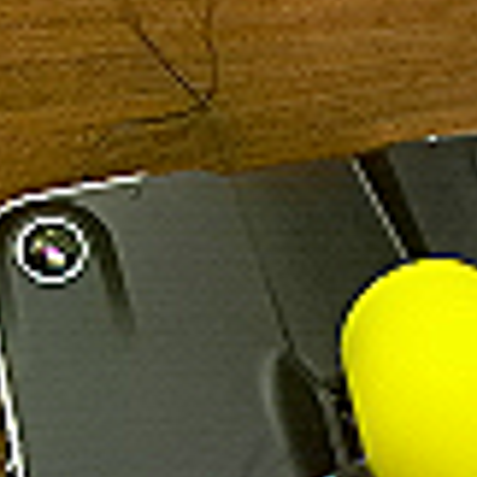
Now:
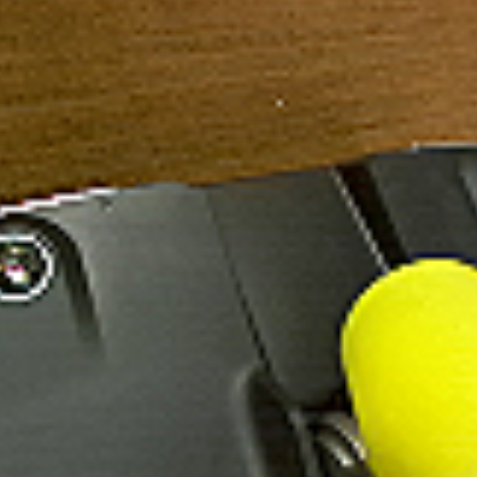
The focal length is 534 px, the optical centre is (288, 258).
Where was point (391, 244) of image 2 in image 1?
[409, 229]
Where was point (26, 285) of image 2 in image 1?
[62, 267]
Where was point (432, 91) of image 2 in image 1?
[447, 81]
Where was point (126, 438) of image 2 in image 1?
[159, 415]
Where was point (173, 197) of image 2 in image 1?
[200, 184]
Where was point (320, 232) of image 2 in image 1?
[341, 220]
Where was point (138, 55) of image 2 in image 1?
[157, 47]
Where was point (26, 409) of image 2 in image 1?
[64, 386]
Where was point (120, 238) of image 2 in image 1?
[150, 224]
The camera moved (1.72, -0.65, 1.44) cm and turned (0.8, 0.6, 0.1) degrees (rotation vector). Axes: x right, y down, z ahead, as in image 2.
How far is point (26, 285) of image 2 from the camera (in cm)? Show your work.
Match in image 1: (62, 267)
Lens distortion: small
With the camera's turn undone = (62, 267) rotated by (-0.8, -0.6, -0.1) degrees = (55, 275)
Disparity in x = 55 - 26 = 29 px
Pixels from centre = 55 - 288 = -233 px
Depth = (focal length · move right - pixels from centre · move ahead) / disparity = (534 · 1.72 - (-233) · 1.44) / 29 = (918.48 - (-335.52)) / 29 = 1254 / 29 = 43.2 cm
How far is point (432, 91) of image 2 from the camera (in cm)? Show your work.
Match in image 1: (447, 81)
Lens distortion: small
With the camera's turn undone = (447, 81) rotated by (-0.8, -0.6, -0.1) degrees = (440, 89)
Disparity in x = 440 - 432 = 8 px, too small to triangulate
Estimated depth ≈ 96.2 cm
